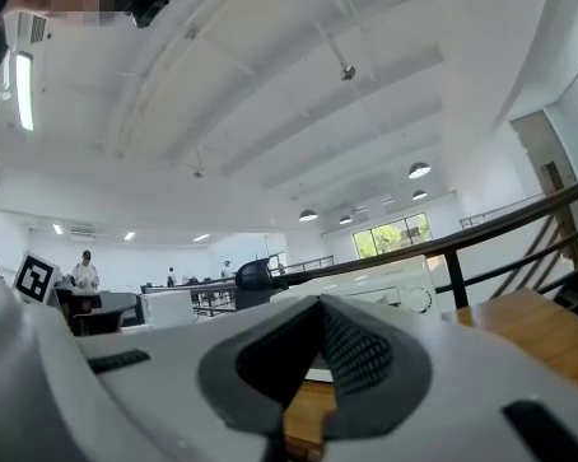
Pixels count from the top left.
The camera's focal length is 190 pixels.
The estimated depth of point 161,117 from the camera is 104 inches.
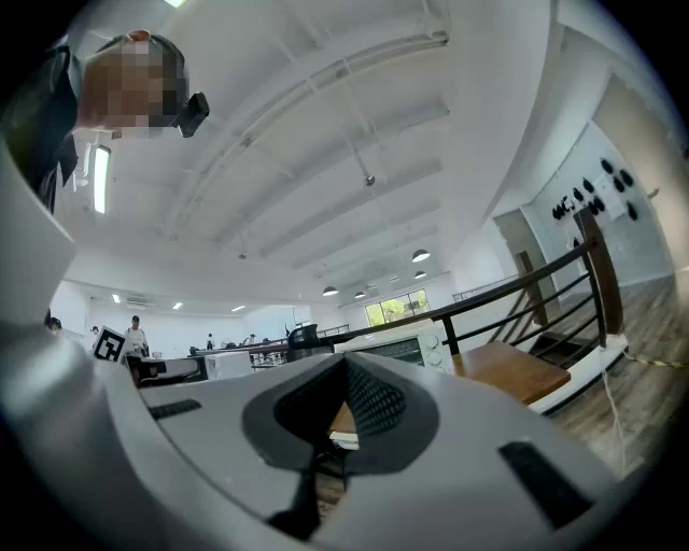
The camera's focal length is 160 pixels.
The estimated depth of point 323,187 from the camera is 120 inches.
